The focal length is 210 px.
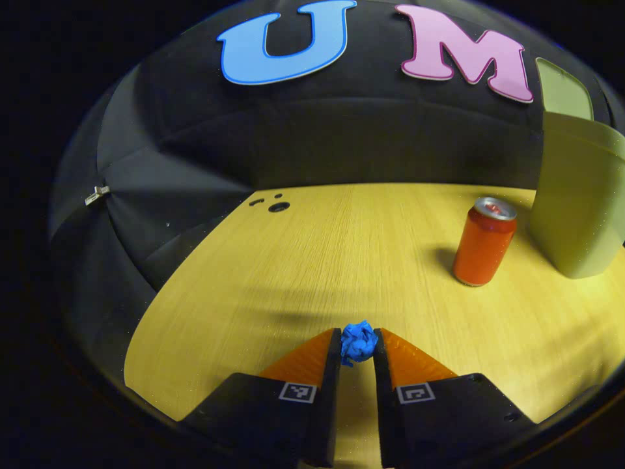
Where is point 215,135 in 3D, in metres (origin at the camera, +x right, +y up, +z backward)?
(-0.274, 0.293, -0.458)

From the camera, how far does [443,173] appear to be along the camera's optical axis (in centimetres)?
43.3

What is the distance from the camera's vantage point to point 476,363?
116 millimetres

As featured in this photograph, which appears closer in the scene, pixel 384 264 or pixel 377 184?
pixel 384 264

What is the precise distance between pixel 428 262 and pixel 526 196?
48.8 cm

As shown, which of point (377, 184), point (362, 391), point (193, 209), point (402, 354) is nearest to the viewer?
point (402, 354)

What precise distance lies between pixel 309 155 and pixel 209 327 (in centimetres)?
45.2

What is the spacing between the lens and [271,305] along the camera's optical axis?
24.4 centimetres

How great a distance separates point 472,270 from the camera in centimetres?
19.0

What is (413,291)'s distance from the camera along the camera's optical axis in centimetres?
22.0

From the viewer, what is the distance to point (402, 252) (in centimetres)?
28.7

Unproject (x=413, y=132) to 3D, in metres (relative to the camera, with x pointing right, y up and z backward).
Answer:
(0.211, 0.265, -0.375)

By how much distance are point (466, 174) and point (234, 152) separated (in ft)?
2.036

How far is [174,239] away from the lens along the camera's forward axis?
1.932ft

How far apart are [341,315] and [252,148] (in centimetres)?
48.1

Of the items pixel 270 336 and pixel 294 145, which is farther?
pixel 294 145

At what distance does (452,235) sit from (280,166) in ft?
1.456

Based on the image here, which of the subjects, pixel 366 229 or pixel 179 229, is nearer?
pixel 366 229

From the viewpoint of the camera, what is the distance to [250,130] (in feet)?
1.452

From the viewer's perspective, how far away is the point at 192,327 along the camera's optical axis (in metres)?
0.221

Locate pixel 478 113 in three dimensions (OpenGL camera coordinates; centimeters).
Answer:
(34.8, 32.4, -27.9)

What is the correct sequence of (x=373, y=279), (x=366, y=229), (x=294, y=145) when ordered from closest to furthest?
(x=373, y=279) < (x=366, y=229) < (x=294, y=145)

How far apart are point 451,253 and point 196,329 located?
15.08 inches
